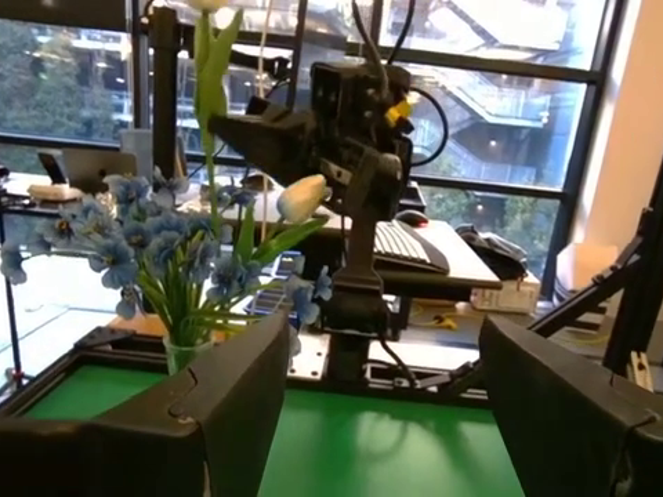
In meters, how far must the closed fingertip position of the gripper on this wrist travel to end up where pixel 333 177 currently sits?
0.274

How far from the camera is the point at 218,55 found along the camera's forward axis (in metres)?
0.315

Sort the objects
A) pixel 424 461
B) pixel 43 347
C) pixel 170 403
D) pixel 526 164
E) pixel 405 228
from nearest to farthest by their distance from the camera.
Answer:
pixel 170 403 → pixel 424 461 → pixel 405 228 → pixel 43 347 → pixel 526 164

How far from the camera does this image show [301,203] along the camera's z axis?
35.7 cm

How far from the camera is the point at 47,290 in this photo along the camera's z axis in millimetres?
2898

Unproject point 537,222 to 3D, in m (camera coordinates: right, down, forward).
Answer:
(1.624, -0.202, 3.449)

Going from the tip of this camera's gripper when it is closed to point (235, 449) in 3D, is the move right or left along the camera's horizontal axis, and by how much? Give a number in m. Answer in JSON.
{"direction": "left", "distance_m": 0.029}

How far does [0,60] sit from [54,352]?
215.2 centimetres

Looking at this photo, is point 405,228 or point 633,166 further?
point 633,166

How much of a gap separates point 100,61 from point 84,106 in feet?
1.078

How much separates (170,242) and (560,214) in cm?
362.2

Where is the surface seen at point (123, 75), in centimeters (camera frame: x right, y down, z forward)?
(-141.0, -117.8, 308.2)

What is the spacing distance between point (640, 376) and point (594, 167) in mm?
2992

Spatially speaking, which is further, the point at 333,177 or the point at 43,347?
the point at 43,347

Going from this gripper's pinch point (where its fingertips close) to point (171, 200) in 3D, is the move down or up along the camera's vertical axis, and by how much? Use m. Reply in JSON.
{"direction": "up", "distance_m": 0.058}

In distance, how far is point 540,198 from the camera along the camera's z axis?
3.388 m

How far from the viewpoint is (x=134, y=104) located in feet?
10.104

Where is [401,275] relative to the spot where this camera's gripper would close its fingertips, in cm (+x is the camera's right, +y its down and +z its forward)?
(13.2, 3.6, 82.3)

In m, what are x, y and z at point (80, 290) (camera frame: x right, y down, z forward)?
(-1.633, 0.275, 2.958)

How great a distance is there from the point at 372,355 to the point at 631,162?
305.4cm

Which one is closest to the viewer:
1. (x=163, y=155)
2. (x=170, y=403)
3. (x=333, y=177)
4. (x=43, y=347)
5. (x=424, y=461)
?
(x=170, y=403)

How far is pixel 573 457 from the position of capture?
0.068m

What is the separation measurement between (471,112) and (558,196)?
940 millimetres

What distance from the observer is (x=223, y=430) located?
0.207ft

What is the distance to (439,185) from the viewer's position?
340.7 centimetres

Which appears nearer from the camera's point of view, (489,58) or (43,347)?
(43,347)

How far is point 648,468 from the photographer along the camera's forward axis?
53 mm
